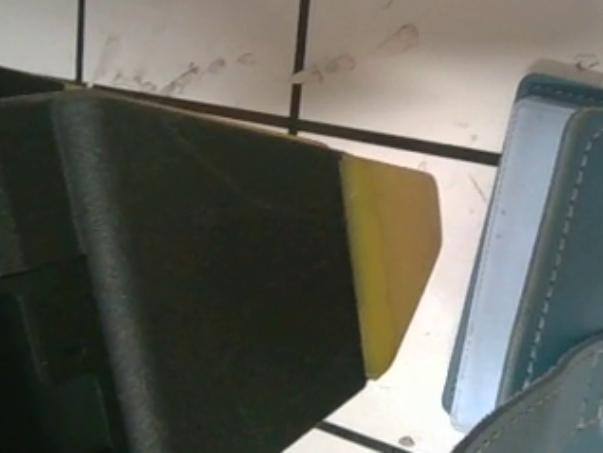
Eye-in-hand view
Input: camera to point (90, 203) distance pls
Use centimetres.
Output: The depth is 9.1 centimetres.
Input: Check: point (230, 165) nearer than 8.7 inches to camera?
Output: Yep
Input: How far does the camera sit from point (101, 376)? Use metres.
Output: Depth: 0.102 metres.
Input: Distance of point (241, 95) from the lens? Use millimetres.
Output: Roughly 259 millimetres from the viewpoint.
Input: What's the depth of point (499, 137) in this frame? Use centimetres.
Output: Approximately 20.9 centimetres.
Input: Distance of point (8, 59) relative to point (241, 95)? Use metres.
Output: I get 0.119 metres.
